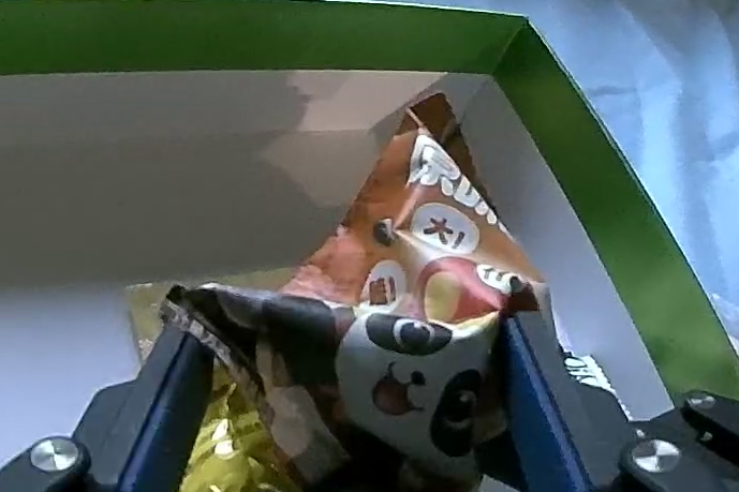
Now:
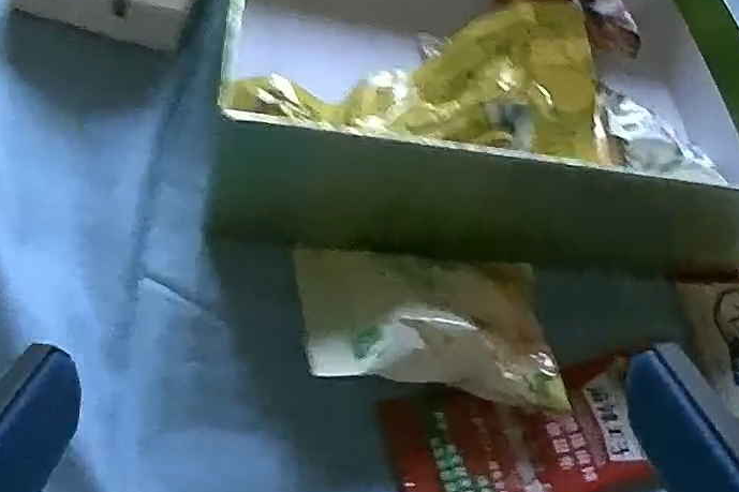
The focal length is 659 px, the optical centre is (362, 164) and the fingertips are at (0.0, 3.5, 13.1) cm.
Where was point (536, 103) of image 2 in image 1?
[278, 487]
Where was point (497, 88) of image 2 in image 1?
[215, 479]
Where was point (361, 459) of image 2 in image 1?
out of view
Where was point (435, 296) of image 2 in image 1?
out of view
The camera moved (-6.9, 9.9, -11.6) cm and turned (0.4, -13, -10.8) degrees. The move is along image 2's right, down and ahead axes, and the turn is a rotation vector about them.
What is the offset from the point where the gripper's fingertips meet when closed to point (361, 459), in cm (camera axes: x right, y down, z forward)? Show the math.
Same point in image 1: out of view, so can't triangulate
Depth ≈ 20.4 cm
Right of the camera ≈ 0.0 cm
Down from the camera ≈ 9.8 cm
From the fingertips = (right, down, depth) − fingertips = (0.0, 9.8, 20.4) − (0.0, 3.5, 13.1) = (0.0, 6.3, 7.3) cm
Is that point where the fingertips would close? no
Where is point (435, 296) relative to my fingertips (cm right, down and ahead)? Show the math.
Same point in image 1: out of view, so can't triangulate
Depth ≈ 22.5 cm
Right of the camera = (x − centre x) × depth / focal length = (435 − 362) × 22.5 / 659 = 2.5 cm
Down from the camera = (y − centre y) × depth / focal length = (296 − 164) × 22.5 / 659 = 4.5 cm
From the fingertips = (right, down, depth) − fingertips = (2.5, 4.5, 22.5) − (0.0, 3.5, 13.1) = (2.5, 1.0, 9.4) cm
Is that point where the fingertips would close? no
